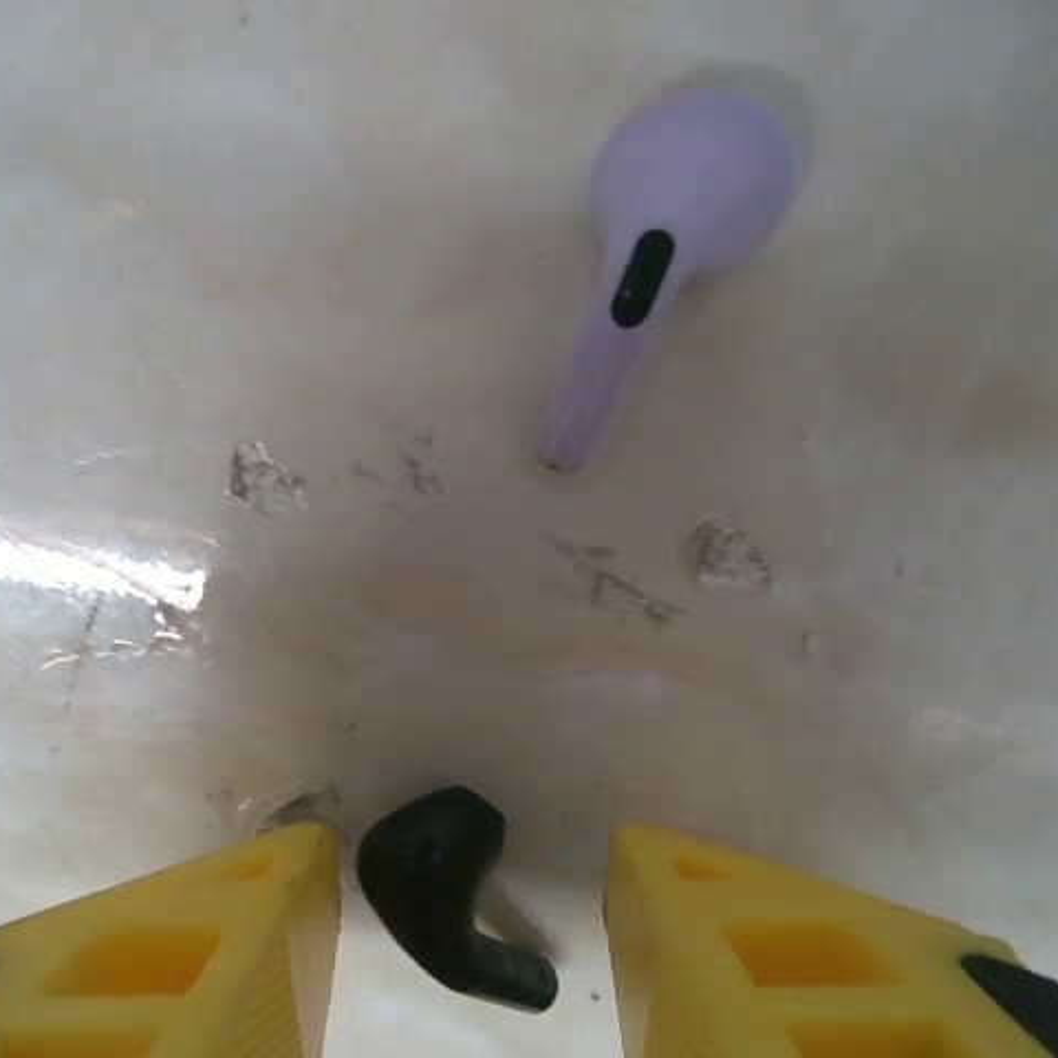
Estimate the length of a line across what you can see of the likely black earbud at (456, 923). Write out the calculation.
Physical size ≈ 2.3 cm
Edges: (416, 801), (480, 997)
Apparent size = √((480 − 416)² + (997 − 801)²) = 206 px
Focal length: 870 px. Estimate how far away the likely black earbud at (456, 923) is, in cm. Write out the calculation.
Depth = focal length × physical size ÷ apparent size = 870 × 2.3 ÷ 206 = 9.7 cm
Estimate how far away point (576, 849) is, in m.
0.100
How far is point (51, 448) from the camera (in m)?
0.085
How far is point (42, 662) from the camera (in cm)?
9.3
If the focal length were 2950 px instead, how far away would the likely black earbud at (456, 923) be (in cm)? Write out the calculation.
Depth = focal length × physical size ÷ apparent size = 2950 × 2.3 ÷ 206 = 32.9 cm
